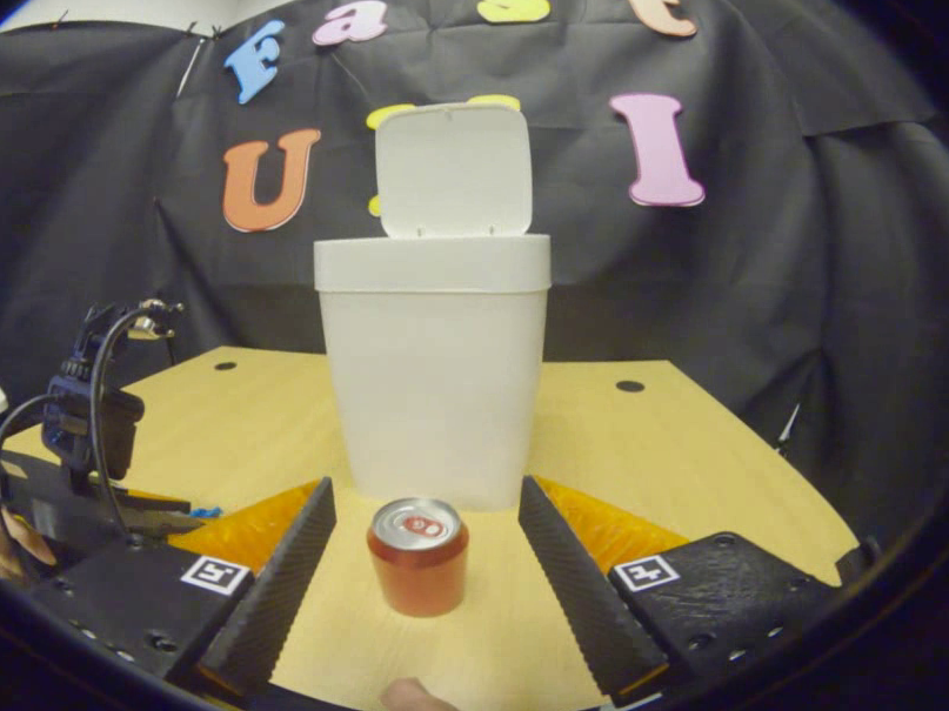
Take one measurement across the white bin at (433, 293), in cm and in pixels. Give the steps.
Physical size ~ 18.3 cm
Edges: (321, 307), (545, 307)
Size in the image = 545 - 321 = 224 px
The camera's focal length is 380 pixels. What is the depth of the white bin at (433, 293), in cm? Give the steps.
Depth = focal length * physical size / size in the image = 380 * 18.3 / 224 = 31.0 cm
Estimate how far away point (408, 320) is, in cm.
29.4
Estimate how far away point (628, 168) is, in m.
0.623
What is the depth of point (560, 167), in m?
0.681
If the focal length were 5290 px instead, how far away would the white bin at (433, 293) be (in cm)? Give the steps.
Depth = focal length * physical size / size in the image = 5290 * 18.3 / 224 = 432.2 cm
